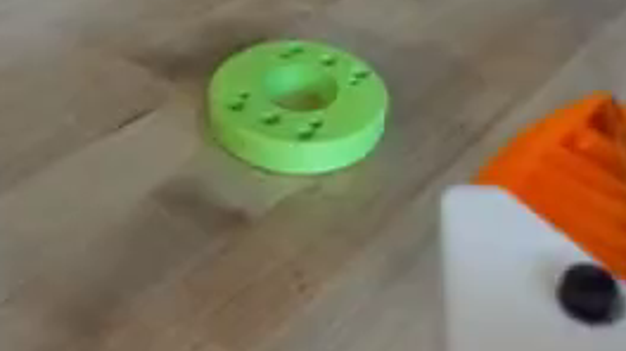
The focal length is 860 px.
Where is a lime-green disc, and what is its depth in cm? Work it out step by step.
Position in the image: (295, 91)
Opposite edges: (207, 106), (387, 106)
Size in pixels = 387 − 207 = 180 px
True size ≈ 8.9 cm
Distance = focal length × true size ÷ size in pixels = 860 × 8.9 ÷ 180 = 42.5 cm
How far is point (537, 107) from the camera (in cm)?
48.5
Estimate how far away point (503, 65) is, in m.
0.513
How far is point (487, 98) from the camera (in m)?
0.485
